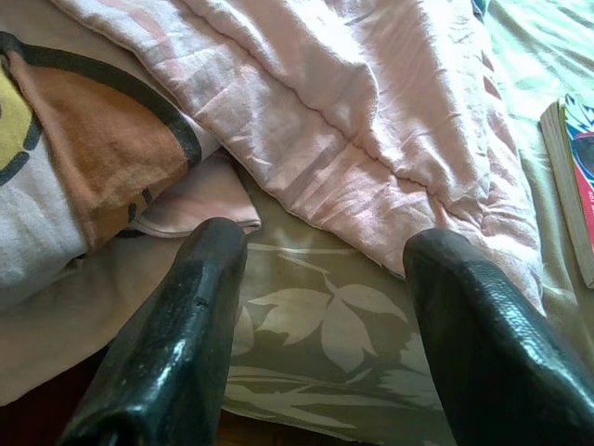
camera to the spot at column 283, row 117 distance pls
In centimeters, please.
21.5 centimeters
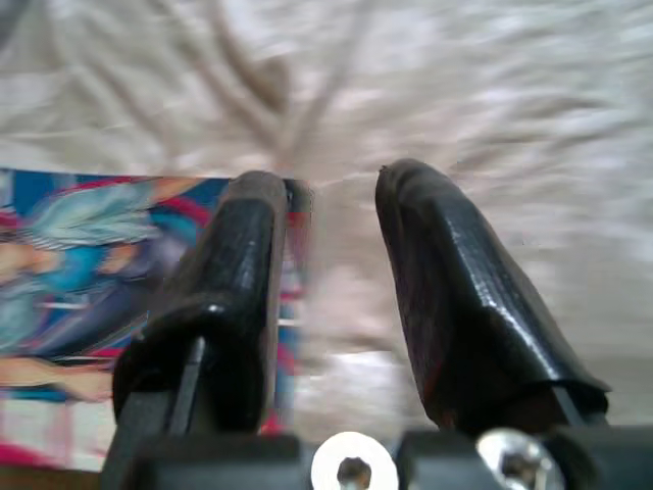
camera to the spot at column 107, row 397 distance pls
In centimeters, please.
18.5 centimeters
